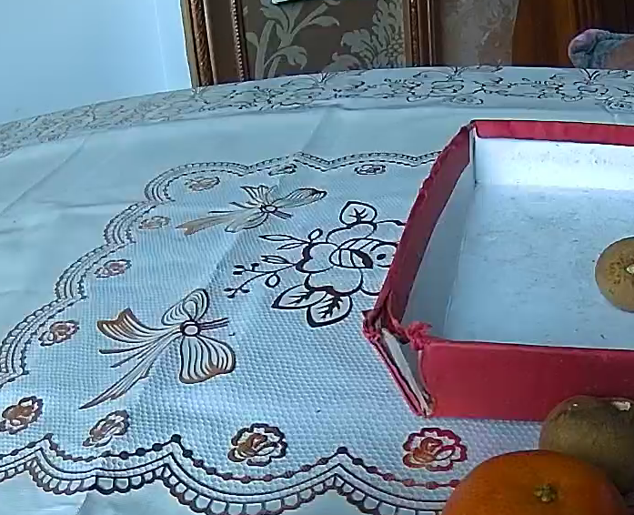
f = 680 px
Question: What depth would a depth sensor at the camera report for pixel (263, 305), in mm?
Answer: 268 mm

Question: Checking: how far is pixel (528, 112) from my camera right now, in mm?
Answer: 461 mm

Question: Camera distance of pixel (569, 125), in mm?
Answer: 323 mm

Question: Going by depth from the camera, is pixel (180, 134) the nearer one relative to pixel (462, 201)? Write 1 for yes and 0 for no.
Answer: 0

